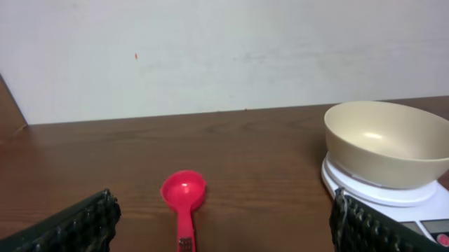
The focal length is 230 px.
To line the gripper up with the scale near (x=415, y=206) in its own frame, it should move 24.0 cm right and 14.6 cm down.
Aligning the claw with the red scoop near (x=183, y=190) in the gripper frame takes 6.7 cm left and 17.4 cm down.
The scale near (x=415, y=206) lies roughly 31.5 cm from the fingertips.
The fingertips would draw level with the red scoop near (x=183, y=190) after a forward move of 20.5 cm.
